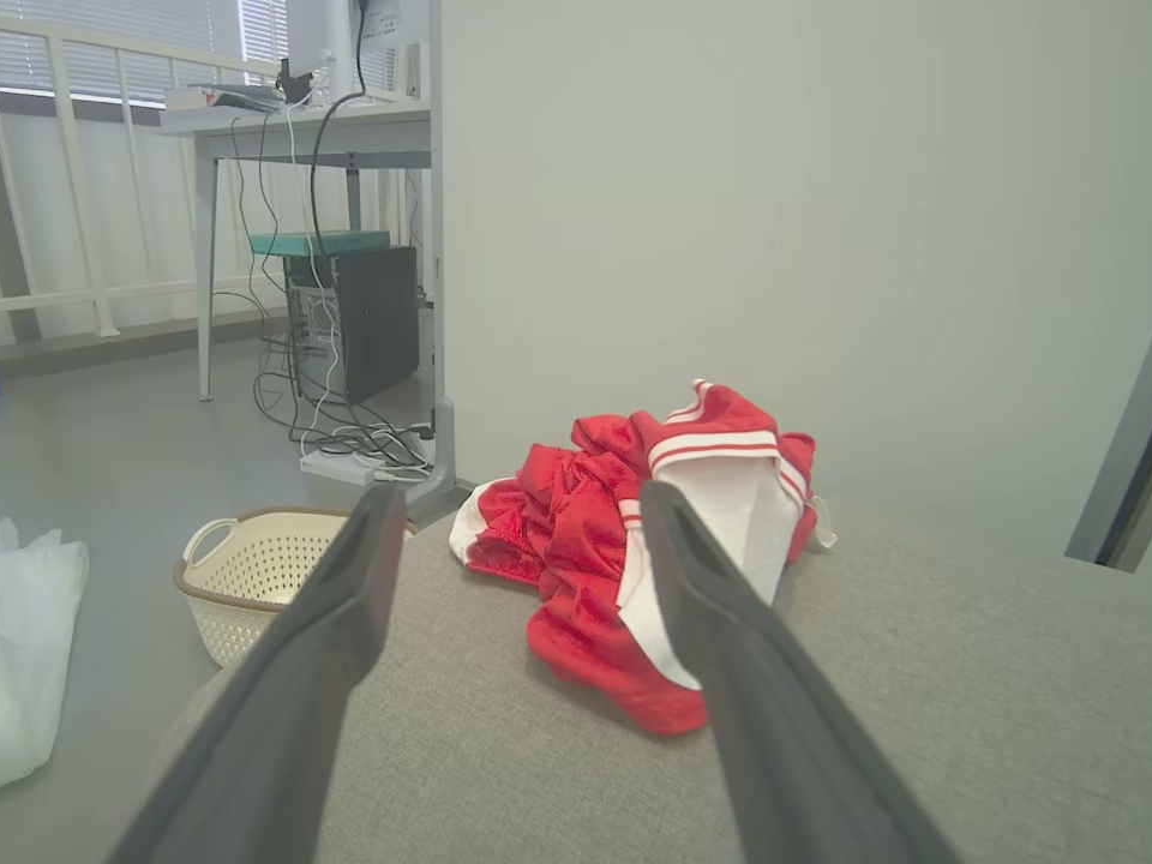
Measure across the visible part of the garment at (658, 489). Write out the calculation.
True size ~ 17.2 cm
Edge pixels: (551, 667), (722, 386)
Size in the image = sqrt((722 - 551)**2 + (667 - 386)**2) = 329 px
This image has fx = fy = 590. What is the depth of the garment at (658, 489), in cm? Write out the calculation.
Depth = focal length * true size / size in the image = 590 * 17.2 / 329 = 30.8 cm
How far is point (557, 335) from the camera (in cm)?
89.2
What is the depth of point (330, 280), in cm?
144.7
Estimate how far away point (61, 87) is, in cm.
157.0
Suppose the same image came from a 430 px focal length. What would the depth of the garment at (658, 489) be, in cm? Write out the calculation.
Depth = focal length * true size / size in the image = 430 * 17.2 / 329 = 22.5 cm
